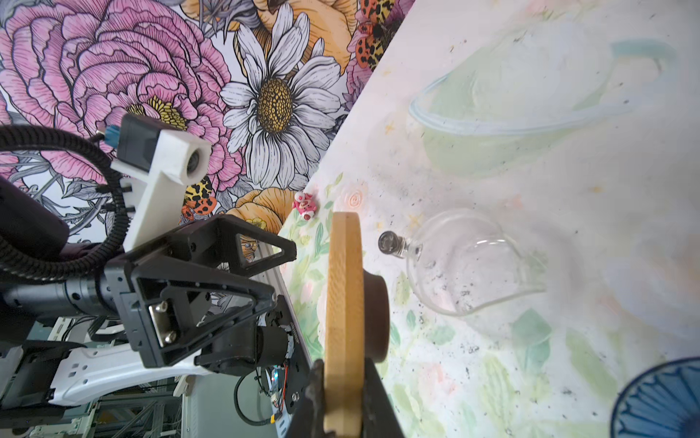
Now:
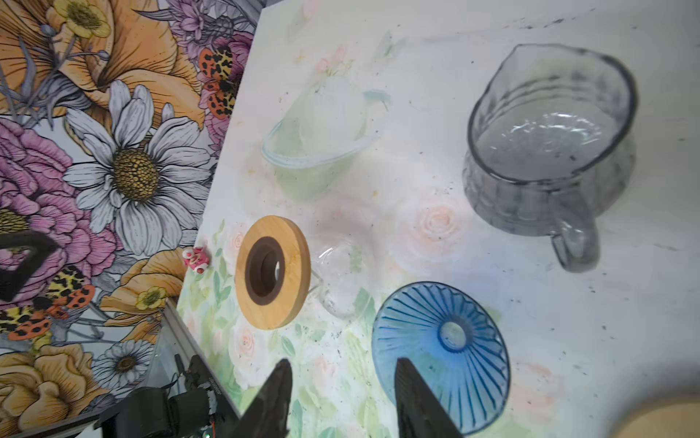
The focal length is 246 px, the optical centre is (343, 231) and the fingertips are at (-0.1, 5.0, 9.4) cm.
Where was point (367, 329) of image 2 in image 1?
[527, 364]
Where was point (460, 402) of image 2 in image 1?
out of view
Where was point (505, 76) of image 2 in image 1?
out of view
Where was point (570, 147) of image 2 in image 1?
out of view
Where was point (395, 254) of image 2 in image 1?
[617, 284]
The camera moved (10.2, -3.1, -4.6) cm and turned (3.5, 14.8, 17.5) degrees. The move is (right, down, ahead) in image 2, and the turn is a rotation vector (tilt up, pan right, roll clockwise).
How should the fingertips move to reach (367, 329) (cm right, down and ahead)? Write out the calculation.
In image 1: (527, 364)
Lens distortion: small
Without the rotation = (527, 364) rotated by (-3.5, -14.8, -17.5) degrees = (474, 316)
Shift in x = 474 - 367 = 107 px
Pixels from centre = 474 - 343 = 131 px
Depth = (focal length * move right - pixels from centre * move ahead) / shift = (246 * 10.2 - 131 * (-4.6)) / 107 = (2509.2 - (-602.6)) / 107 = 3111.8 / 107 = 29.1 cm
Right of the camera: about 2.9 cm
Down from the camera: about 10.8 cm
From the fingertips = (right, down, depth) - fingertips = (2.9, 10.8, 29.1) - (-0.1, 5.0, 9.4) = (3.0, 5.8, 19.7) cm
Between the fingers? no
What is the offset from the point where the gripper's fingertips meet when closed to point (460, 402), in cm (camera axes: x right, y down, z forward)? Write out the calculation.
In image 1: out of view, so can't triangulate
Depth by eye: about 17.9 cm
Right of the camera: about 8.6 cm
Down from the camera: about 11.6 cm
From the fingertips = (right, down, depth) - fingertips = (8.6, 11.6, 17.9) - (-0.1, 5.0, 9.4) = (8.7, 6.6, 8.5) cm
Between the fingers? no
